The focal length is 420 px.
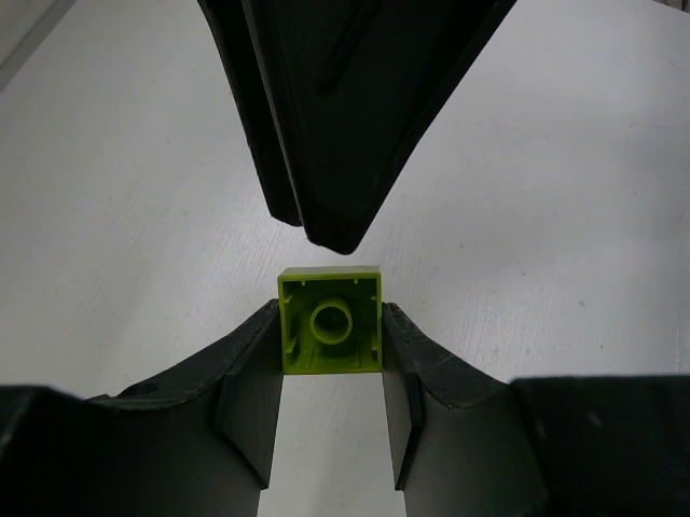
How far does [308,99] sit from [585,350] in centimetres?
38.3

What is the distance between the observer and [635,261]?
1.360 feet

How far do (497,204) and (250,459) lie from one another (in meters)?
0.38

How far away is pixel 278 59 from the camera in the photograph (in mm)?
83

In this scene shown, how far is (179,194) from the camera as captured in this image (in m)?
0.38

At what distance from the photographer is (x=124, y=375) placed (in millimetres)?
325

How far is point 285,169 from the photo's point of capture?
0.438ft

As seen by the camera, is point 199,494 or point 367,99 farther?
point 367,99

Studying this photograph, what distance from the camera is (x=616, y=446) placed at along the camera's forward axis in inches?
1.21

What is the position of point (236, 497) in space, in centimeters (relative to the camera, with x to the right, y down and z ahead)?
(-2.2, 4.6, 8.3)

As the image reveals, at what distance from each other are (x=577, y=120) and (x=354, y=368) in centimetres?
46.0

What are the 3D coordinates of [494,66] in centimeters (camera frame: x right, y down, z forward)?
(16.7, -22.7, 47.8)

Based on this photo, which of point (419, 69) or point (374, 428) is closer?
point (419, 69)

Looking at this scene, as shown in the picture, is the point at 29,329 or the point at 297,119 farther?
the point at 29,329

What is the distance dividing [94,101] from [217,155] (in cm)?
13.3

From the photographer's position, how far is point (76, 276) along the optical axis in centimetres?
34.6

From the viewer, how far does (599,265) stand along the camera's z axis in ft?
1.34

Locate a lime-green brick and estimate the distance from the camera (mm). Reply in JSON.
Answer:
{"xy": [329, 321], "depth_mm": 141}
